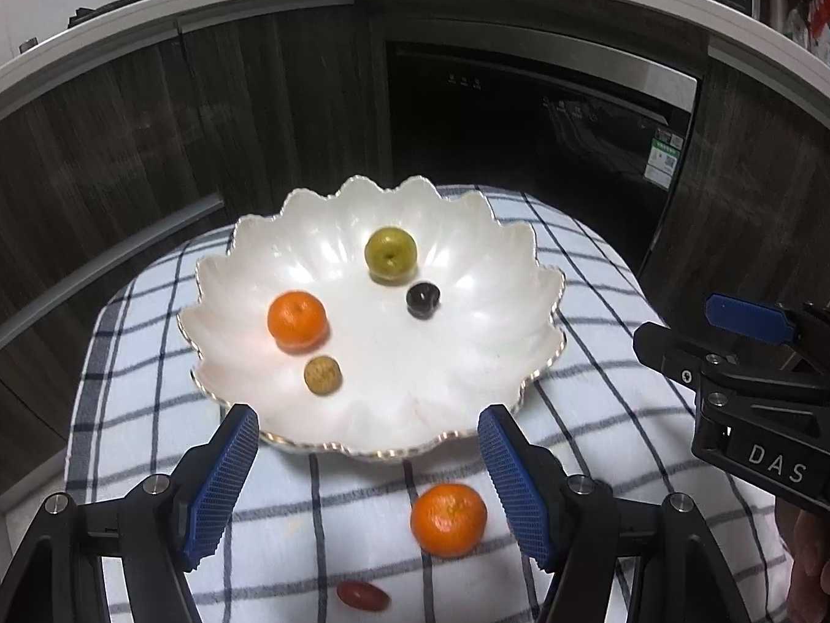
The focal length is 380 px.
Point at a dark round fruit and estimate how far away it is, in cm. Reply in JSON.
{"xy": [423, 300], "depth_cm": 30.2}
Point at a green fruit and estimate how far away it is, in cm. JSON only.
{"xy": [389, 254], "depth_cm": 32.2}
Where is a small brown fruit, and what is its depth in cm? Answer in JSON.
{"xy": [322, 375], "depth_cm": 25.6}
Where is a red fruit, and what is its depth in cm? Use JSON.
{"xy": [362, 596], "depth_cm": 16.2}
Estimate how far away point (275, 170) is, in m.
0.697
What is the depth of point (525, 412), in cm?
25.1
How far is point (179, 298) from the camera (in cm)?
35.8
